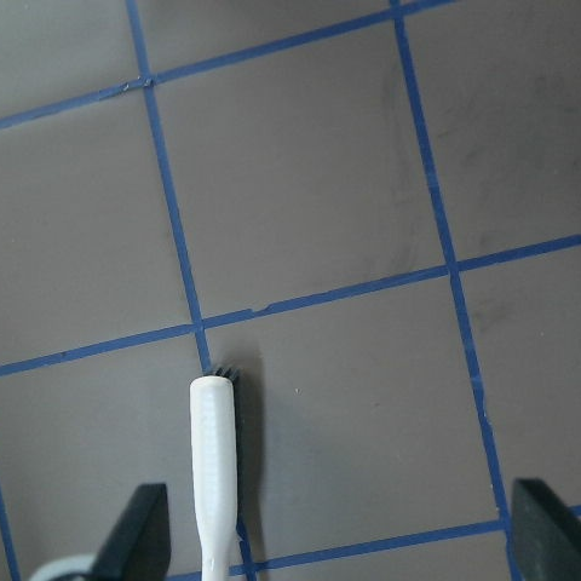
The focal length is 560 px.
gap fingertips the white brush handle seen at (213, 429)	334 millimeters
